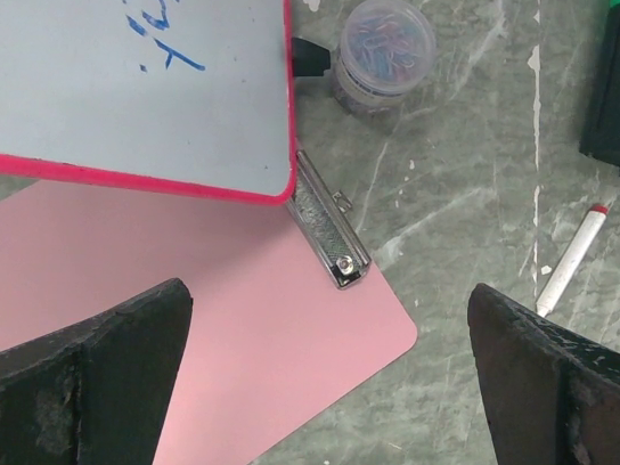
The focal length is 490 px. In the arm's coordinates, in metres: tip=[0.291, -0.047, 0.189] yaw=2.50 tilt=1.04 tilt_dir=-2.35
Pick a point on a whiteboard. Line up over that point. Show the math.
Whiteboard: pixel (91, 62)
Where the gripper would land: (276, 292)
Error right in the picture: about -0.084 m
Error up in the picture: about 0.084 m
Picture right, in the arm's axes = (cos(yaw), sin(yaw)) = (cos(2.50), sin(2.50)) = (-0.801, 0.598)
Picture up, in the arm's axes = (-sin(yaw), cos(yaw)) = (-0.598, -0.801)
Move = error right * picture right + error up * picture up = -0.084 * (-0.801, 0.598) + 0.084 * (-0.598, -0.801) = (0.017, -0.118) m
New position = tip + move = (0.291, -0.047) + (0.017, -0.118) = (0.308, -0.165) m
Distance to move = sqrt(0.017^2 + (-0.118)^2) = 0.119 m
Lined up before the move (within 0.02 m)? 0.119 >= 0.02, so no
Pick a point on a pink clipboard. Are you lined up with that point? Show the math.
Pink clipboard: pixel (72, 246)
Where the gripper would land: (276, 292)
Error right in the picture: about -0.126 m
Error up in the picture: about 0.026 m
Picture right, in the arm's axes = (cos(yaw), sin(yaw)) = (cos(2.50), sin(2.50)) = (-0.801, 0.598)
Picture up, in the arm's axes = (-sin(yaw), cos(yaw)) = (-0.598, -0.801)
Move = error right * picture right + error up * picture up = -0.126 * (-0.801, 0.598) + 0.026 * (-0.598, -0.801) = (0.085, -0.096) m
New position = tip + move = (0.291, -0.047) + (0.085, -0.096) = (0.376, -0.143) m
Distance to move = sqrt(0.085^2 + (-0.096)^2) = 0.128 m
Lined up (within 0.02 m)? 0.128 >= 0.02, so no
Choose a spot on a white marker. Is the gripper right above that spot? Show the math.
White marker: pixel (595, 218)
Where the gripper would land: (276, 292)
Error right in the picture: about 0.239 m
Error up in the picture: about 0.058 m
Picture right, in the arm's axes = (cos(yaw), sin(yaw)) = (cos(2.50), sin(2.50)) = (-0.801, 0.598)
Picture up, in the arm's axes = (-sin(yaw), cos(yaw)) = (-0.598, -0.801)
Move = error right * picture right + error up * picture up = 0.239 * (-0.801, 0.598) + 0.058 * (-0.598, -0.801) = (-0.226, 0.096) m
New position = tip + move = (0.291, -0.047) + (-0.226, 0.096) = (0.065, 0.049) m
Distance to move = sqrt((-0.226)^2 + 0.096^2) = 0.246 m
Lined up (within 0.02 m)? 0.246 >= 0.02, so no
